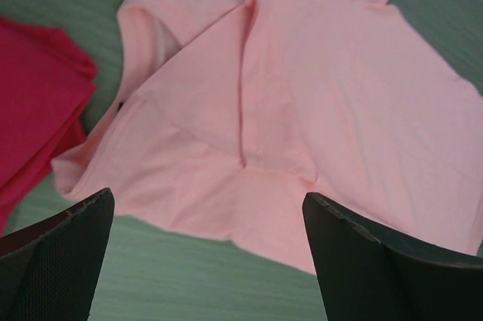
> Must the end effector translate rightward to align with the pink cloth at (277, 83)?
yes
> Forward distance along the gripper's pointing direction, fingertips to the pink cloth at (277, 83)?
Around 7.0in to go.
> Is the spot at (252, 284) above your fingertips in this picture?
No.
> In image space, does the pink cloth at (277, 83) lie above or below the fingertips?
The pink cloth at (277, 83) appears above the fingertips in the 2D image.
